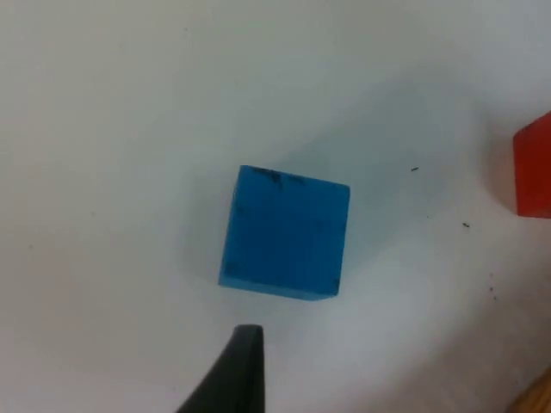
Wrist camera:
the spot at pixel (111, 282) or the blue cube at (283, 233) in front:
The blue cube at (283, 233).
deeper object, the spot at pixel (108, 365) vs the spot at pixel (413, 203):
The spot at pixel (413, 203).
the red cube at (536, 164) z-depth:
27.1 centimeters.
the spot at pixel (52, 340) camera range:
24.1 centimeters.
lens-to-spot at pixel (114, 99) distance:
27.1 centimeters.
